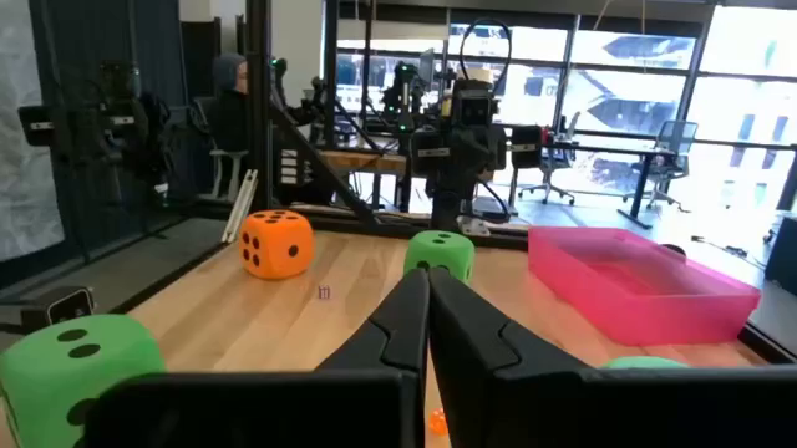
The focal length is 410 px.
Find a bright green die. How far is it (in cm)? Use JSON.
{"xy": [443, 249], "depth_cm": 51.2}
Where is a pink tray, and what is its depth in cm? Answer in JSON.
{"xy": [654, 299], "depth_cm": 44.3}
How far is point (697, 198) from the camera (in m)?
4.546
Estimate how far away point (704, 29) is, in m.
4.282
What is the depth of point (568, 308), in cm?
55.0
